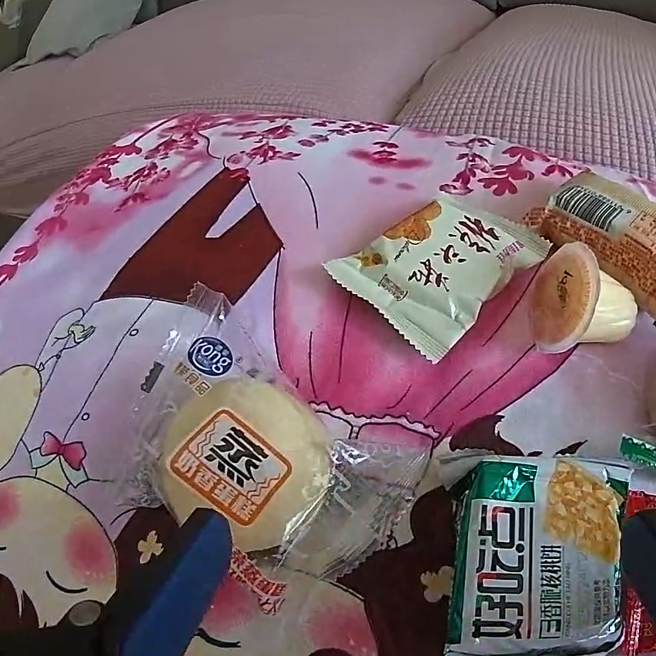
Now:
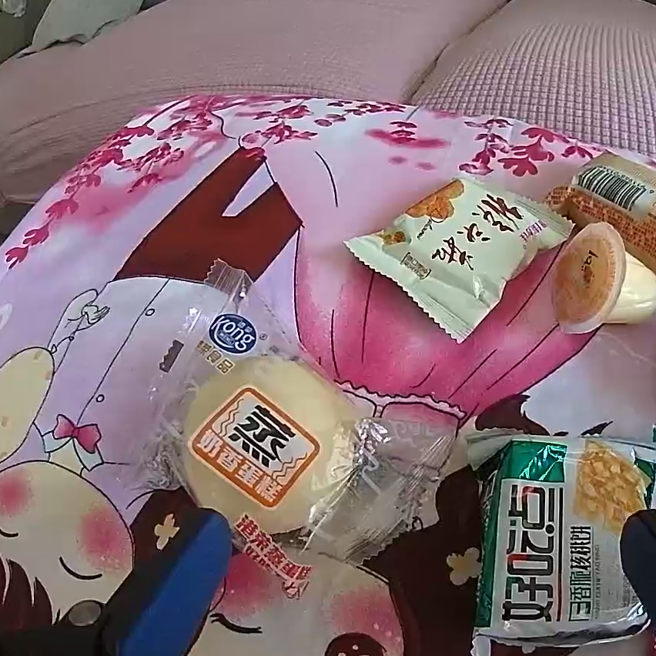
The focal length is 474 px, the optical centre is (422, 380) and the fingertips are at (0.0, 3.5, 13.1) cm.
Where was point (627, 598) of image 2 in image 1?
[599, 615]
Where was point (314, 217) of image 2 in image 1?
[295, 239]
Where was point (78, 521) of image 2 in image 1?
[63, 536]
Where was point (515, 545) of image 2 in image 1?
[485, 564]
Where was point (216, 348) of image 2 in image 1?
[194, 370]
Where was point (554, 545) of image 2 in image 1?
[524, 564]
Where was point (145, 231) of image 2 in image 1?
[130, 251]
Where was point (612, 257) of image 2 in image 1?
[587, 277]
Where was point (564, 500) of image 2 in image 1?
[535, 519]
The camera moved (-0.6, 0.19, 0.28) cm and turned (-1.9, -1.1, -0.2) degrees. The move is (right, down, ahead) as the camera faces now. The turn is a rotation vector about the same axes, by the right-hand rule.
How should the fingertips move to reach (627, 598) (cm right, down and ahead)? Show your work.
In image 1: (599, 615)
Lens distortion: too large to triangulate
Estimated depth ≈ 11.8 cm
Right of the camera ≈ 6.0 cm
Down from the camera ≈ 6.3 cm
Offset = (right, down, depth) - fingertips = (6.0, 6.3, 11.8) - (0.0, 3.5, 13.1) = (6.0, 2.8, -1.3) cm
Would the fingertips close on that exact spot? no
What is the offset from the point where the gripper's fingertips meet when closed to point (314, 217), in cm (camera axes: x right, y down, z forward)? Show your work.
In image 1: (295, 239)
Lens distortion: too large to triangulate
Estimated depth ≈ 21.7 cm
Right of the camera ≈ -5.3 cm
Down from the camera ≈ -7.9 cm
Offset = (right, down, depth) - fingertips = (-5.3, -7.9, 21.7) - (0.0, 3.5, 13.1) = (-5.3, -11.4, 8.6) cm
Would the fingertips close on that exact spot? no
